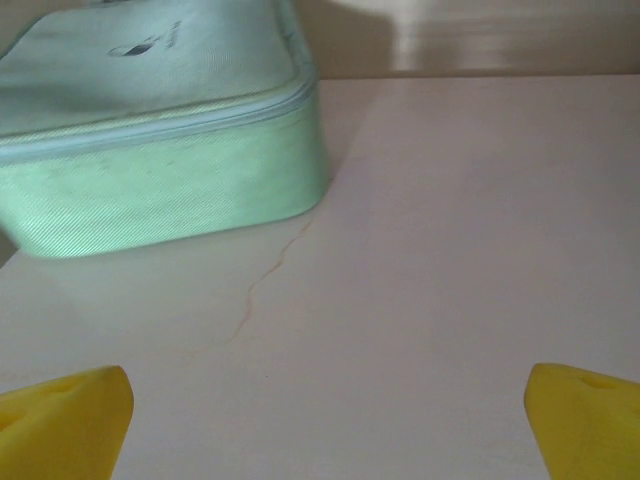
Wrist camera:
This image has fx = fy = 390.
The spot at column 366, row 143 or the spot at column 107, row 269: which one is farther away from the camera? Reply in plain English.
It would be the spot at column 366, row 143.
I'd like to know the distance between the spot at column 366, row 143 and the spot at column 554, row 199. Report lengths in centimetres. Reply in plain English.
roughly 14.7 centimetres
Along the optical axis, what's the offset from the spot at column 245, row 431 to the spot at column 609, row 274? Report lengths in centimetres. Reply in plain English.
About 4.0 centimetres further away.
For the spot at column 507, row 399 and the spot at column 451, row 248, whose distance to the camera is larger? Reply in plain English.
The spot at column 451, row 248, I'd say.
